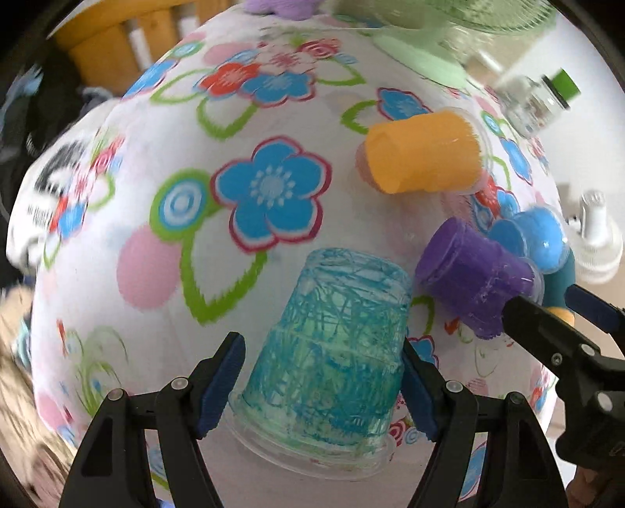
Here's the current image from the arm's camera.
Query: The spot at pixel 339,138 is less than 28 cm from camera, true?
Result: yes
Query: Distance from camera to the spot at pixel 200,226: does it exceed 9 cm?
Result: yes
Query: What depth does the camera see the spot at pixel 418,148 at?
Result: The spot at pixel 418,148 sits about 13.1 cm away.
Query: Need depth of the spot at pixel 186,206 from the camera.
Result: Roughly 15.1 cm.
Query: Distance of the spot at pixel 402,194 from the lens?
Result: It's 18.4 cm away.
